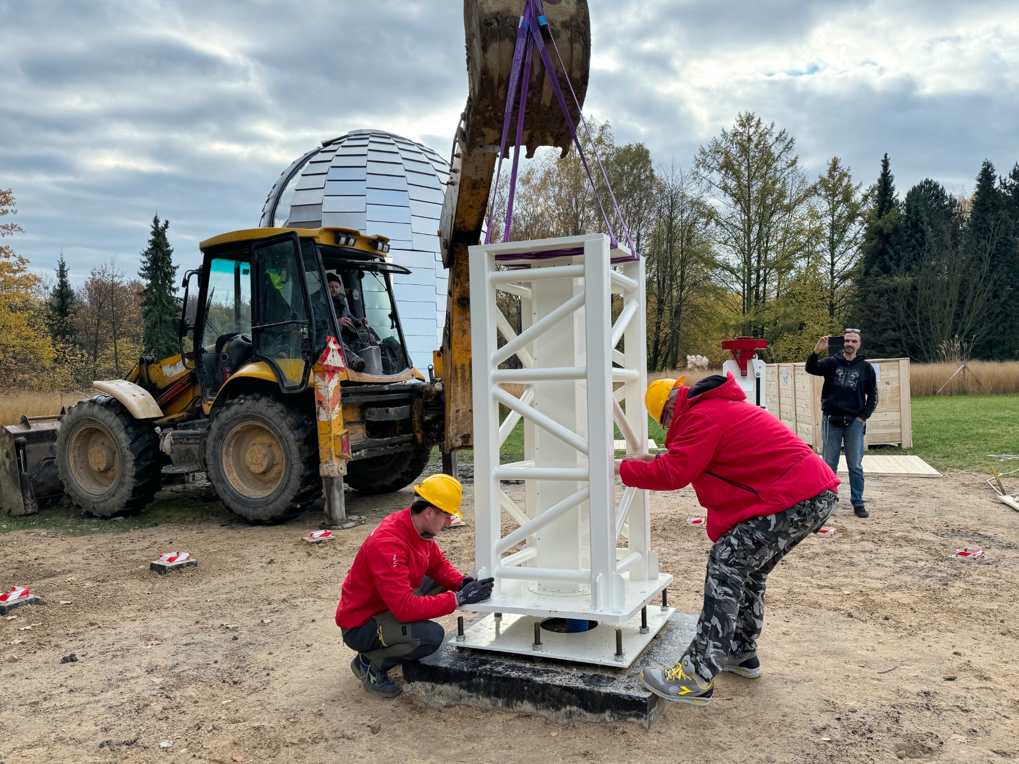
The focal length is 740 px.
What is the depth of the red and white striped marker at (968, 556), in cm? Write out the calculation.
Edges: (951, 554), (986, 559)
True span across the view ≈ 28.5 cm
Span in pixels = sqrt((986 - 951)^2 + (559 - 554)^2) = 35 px
Distance from the camera = focal length * true span / span in pixels = 740 * 28.5 / 35 = 602.6 cm
